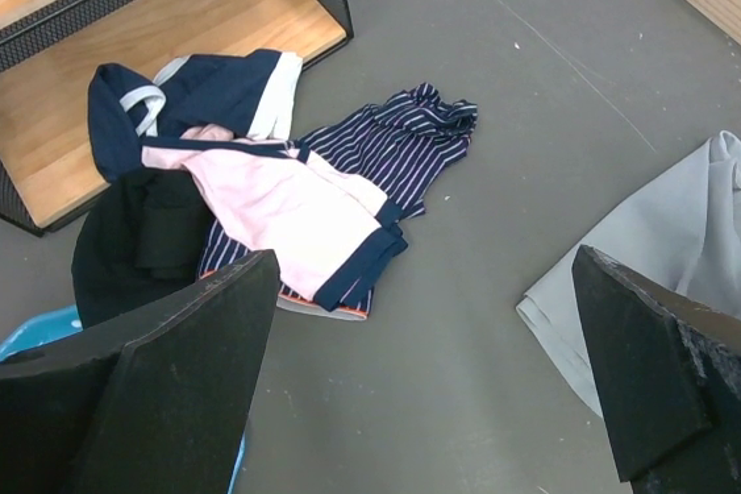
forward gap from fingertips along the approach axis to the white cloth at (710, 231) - 15 cm
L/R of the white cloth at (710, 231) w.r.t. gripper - right
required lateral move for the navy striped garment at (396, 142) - left
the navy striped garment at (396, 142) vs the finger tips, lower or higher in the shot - higher
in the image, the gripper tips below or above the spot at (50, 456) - above
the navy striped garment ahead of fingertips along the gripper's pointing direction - 20 cm
